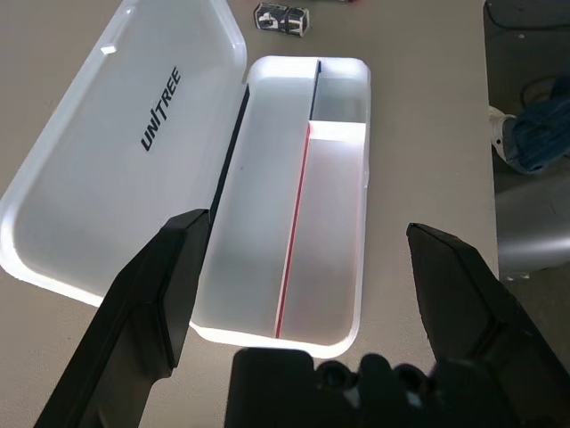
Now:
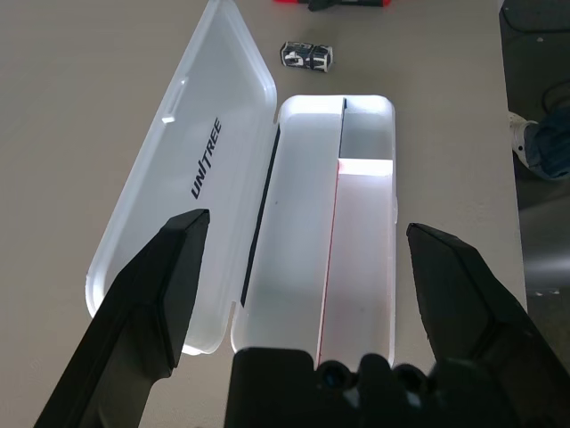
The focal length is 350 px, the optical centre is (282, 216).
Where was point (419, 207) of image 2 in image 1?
[392, 174]
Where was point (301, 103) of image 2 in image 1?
[273, 66]
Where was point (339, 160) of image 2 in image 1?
[310, 123]
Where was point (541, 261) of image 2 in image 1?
[515, 245]
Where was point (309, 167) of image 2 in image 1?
[278, 131]
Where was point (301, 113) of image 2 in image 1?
[273, 76]
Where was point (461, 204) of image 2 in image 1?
[437, 172]
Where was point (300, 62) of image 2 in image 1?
[275, 25]
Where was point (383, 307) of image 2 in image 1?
[349, 276]
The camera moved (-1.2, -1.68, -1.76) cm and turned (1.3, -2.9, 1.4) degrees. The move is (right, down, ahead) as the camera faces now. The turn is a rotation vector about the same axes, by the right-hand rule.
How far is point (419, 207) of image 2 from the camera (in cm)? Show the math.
Match in image 1: (392, 174)
Lens distortion: small
Without the rotation = (392, 174) rotated by (-1.3, 2.9, -1.4) degrees = (410, 178)
Shift in y = 178 - 207 = -29 px
Pixels from centre = 178 - 216 = -38 px
Depth = (focal length * move down - pixels from centre * move ahead) / shift = (350 * (-1.68) - (-38) * (-1.76)) / (-29) = (-588 - 66.88) / (-29) = -654.88 / (-29) = 22.6 cm
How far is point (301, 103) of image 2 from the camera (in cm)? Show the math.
Match in image 1: (273, 66)
Lens distortion: small
Without the rotation = (273, 66) rotated by (-1.3, 2.9, -1.4) degrees = (287, 75)
Shift in y = 75 - 103 = -28 px
Pixels from centre = 75 - 216 = -141 px
Depth = (focal length * move down - pixels from centre * move ahead) / shift = (350 * (-1.68) - (-141) * (-1.76)) / (-28) = (-588 - 248.16) / (-28) = -836.16 / (-28) = 29.9 cm
